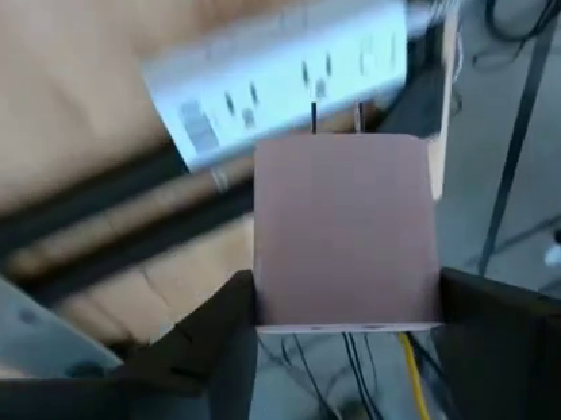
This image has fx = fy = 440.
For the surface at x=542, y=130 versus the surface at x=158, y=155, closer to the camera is the surface at x=158, y=155.
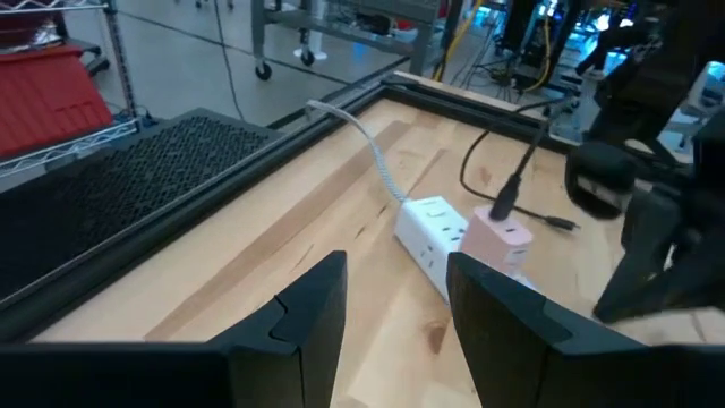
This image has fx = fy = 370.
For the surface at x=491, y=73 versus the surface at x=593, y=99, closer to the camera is the surface at x=593, y=99.
